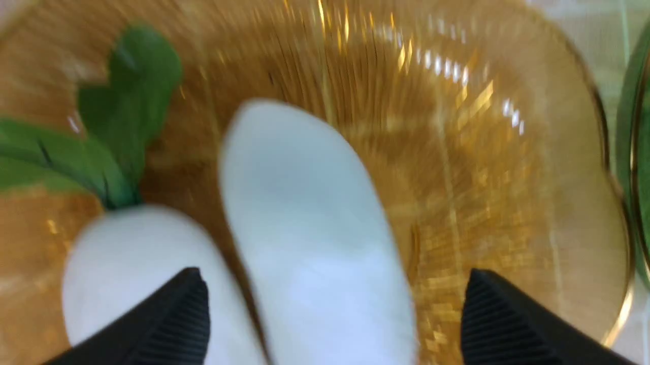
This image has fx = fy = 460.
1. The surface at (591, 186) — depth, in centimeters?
18.5
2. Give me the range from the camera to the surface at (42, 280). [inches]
6.5
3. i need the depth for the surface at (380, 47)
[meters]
0.183
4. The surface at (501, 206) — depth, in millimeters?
197
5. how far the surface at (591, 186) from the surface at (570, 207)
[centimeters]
1.2
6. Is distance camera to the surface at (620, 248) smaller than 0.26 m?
yes
